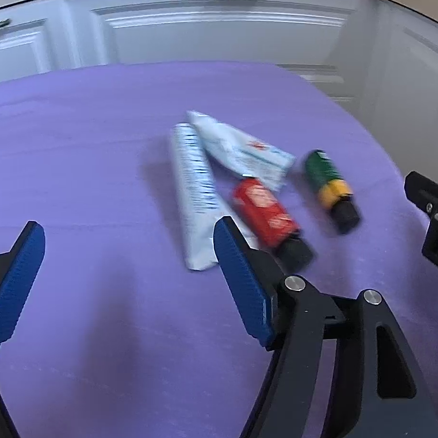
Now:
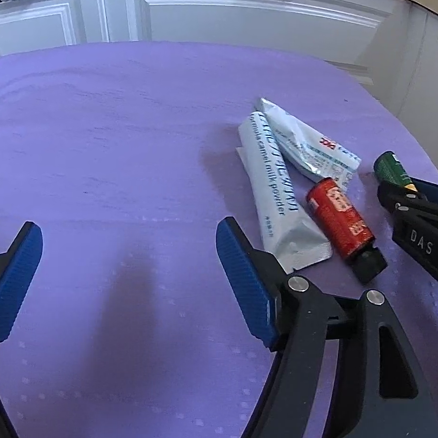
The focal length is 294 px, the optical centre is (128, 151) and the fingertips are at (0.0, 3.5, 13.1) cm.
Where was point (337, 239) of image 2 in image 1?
[261, 232]
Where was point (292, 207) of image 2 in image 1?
[212, 206]
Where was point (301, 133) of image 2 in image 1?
[233, 139]
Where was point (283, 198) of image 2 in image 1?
[201, 199]
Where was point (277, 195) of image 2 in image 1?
[195, 196]
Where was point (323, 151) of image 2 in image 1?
[254, 153]
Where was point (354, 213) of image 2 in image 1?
[278, 208]
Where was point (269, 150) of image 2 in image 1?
[189, 157]
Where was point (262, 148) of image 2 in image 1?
[182, 155]
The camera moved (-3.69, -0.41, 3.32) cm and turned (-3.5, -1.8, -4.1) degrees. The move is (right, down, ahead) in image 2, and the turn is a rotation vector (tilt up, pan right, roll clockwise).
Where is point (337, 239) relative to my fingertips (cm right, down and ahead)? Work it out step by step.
Same point in image 1: (261, 232)
Lens distortion: too large to triangulate
Estimated depth ≈ 13.2 cm
Right of the camera ≈ 12.0 cm
Down from the camera ≈ 5.1 cm
From the fingertips = (right, down, depth) - fingertips = (12.0, 5.1, 13.2) - (0.0, 3.5, 13.1) = (12.0, 1.6, 0.1) cm
Between the fingers? no
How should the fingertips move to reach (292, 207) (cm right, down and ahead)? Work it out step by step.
Same point in image 1: (212, 206)
Lens distortion: too large to triangulate
Estimated depth ≈ 14.3 cm
Right of the camera ≈ 9.1 cm
Down from the camera ≈ 3.1 cm
From the fingertips = (right, down, depth) - fingertips = (9.1, 3.1, 14.3) - (0.0, 3.5, 13.1) = (9.1, -0.4, 1.2) cm
Between the fingers? no
